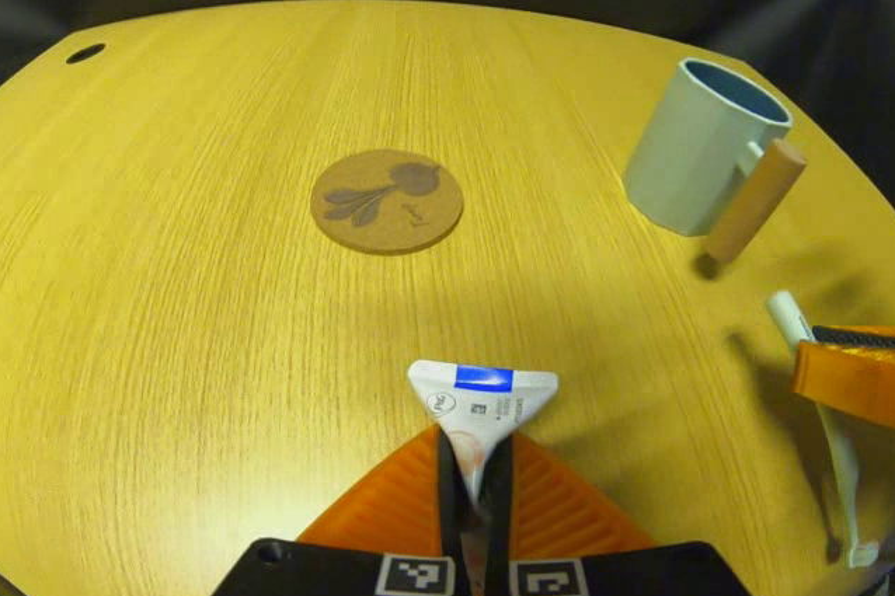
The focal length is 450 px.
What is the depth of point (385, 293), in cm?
19.3
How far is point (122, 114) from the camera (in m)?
0.256
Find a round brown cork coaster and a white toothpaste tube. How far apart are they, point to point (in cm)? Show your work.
Round brown cork coaster: at (389, 192), depth ≈ 22.9 cm
White toothpaste tube: at (481, 398), depth ≈ 13.7 cm
Difference in the image plane ≈ 10.2 cm
Depth difference = 22.9 - 13.7 = 9.2 cm
Total distance = √(difference in the image plane² + depth difference²) = √(10.2² + 9.2²) = 13.7 cm
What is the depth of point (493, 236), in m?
0.228
